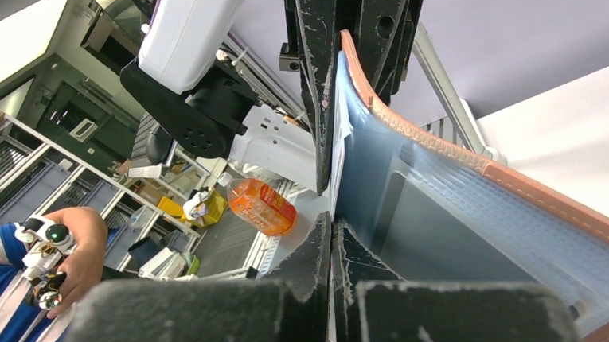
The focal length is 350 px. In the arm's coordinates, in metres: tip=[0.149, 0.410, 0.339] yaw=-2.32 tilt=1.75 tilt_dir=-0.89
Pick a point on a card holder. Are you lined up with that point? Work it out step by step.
Card holder: at (458, 220)
Where the gripper would land if it went straight down: below the picture
Error right in the picture ≈ 0.050 m
Error up in the picture ≈ -0.032 m (as if seen from straight overhead; perspective puts the point's pixel above the landing spot)
Picture right, in the arm's axes = (cos(yaw), sin(yaw)) = (cos(-2.32), sin(-2.32)) = (-0.681, -0.732)
Picture up, in the arm's axes = (-sin(yaw), cos(yaw)) = (0.732, -0.681)
Move = error right × picture right + error up × picture up = 0.050 × (-0.681, -0.732) + (-0.032) × (0.732, -0.681) = (-0.057, -0.015) m
New position = tip + move = (0.149, 0.410) + (-0.057, -0.015) = (0.092, 0.395) m
Distance to move = √((-0.057)² + (-0.015)²) = 0.059 m
Lined up (within 0.02 m)? 0.059 ≥ 0.02, so no
